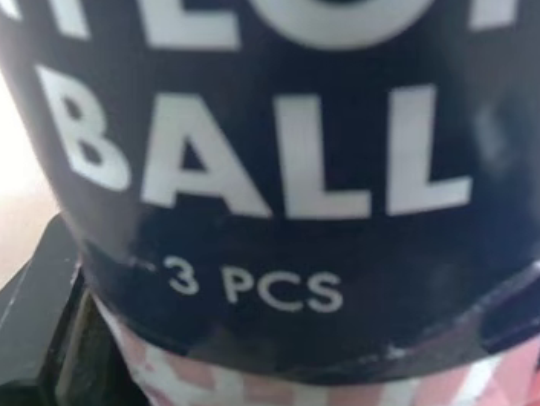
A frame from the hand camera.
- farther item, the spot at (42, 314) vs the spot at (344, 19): the spot at (42, 314)
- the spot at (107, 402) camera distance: 63 millimetres
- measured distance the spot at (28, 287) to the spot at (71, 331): 7 millimetres
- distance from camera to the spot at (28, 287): 65 millimetres
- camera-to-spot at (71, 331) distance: 63 millimetres
